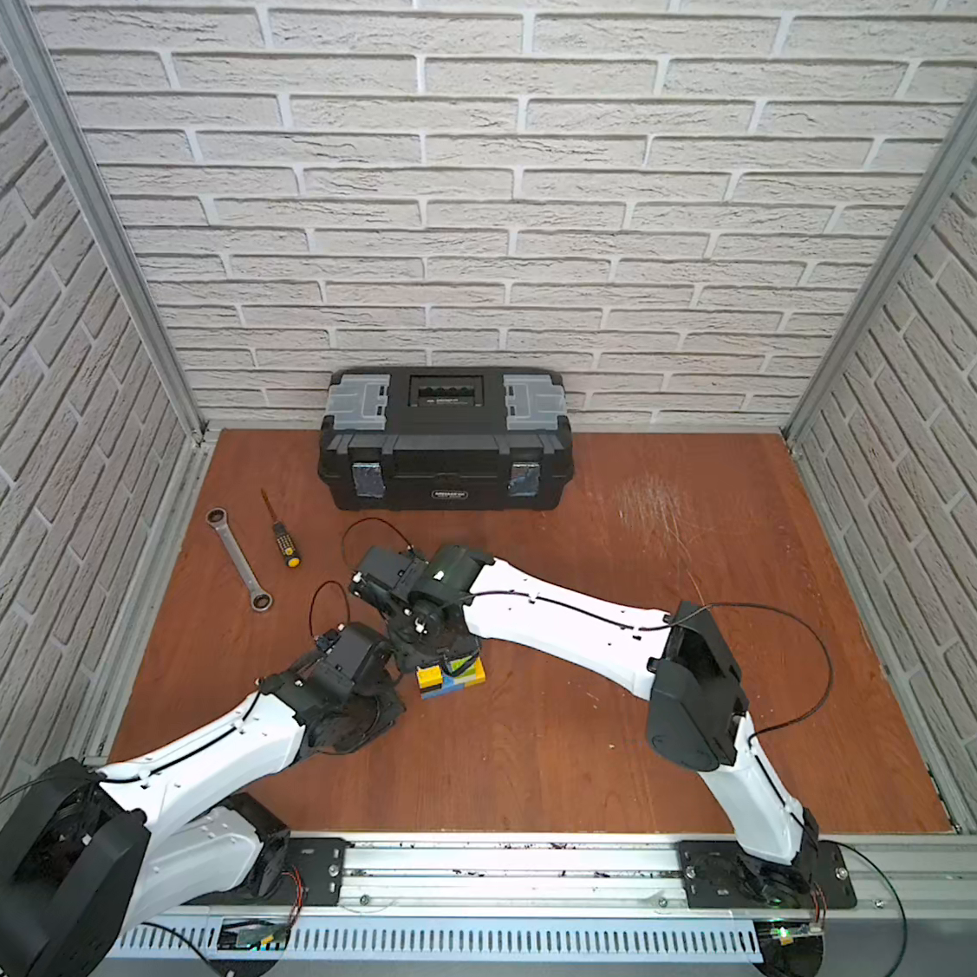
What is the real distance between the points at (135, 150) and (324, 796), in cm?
91.5
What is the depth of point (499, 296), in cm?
105.1
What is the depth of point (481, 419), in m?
1.009
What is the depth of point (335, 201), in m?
0.932
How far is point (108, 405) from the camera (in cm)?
97.7
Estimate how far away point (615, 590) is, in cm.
100.5
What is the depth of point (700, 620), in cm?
52.4
